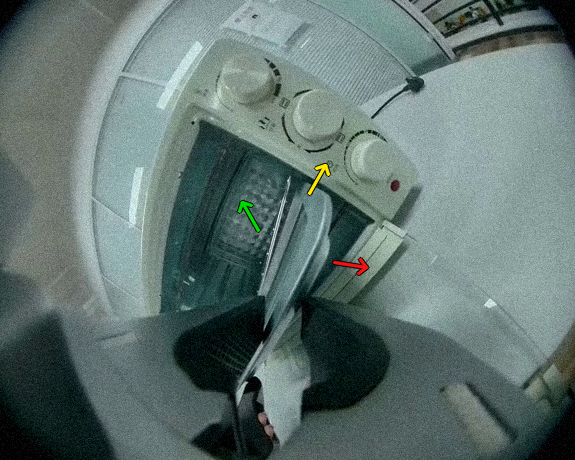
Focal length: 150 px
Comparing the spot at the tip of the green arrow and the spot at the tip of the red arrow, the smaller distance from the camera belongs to the spot at the tip of the red arrow.
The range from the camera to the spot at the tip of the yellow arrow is 12 centimeters.
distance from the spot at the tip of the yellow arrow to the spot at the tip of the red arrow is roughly 12 centimeters
